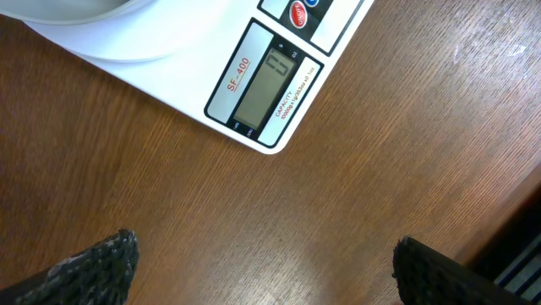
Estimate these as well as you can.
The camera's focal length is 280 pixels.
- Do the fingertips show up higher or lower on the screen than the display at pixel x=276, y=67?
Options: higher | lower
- lower
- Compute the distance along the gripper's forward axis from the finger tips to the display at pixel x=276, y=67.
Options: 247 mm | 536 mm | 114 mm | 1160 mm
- 114 mm
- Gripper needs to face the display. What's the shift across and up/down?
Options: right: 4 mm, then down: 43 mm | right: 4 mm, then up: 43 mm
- right: 4 mm, then up: 43 mm
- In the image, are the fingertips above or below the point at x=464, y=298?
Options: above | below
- above
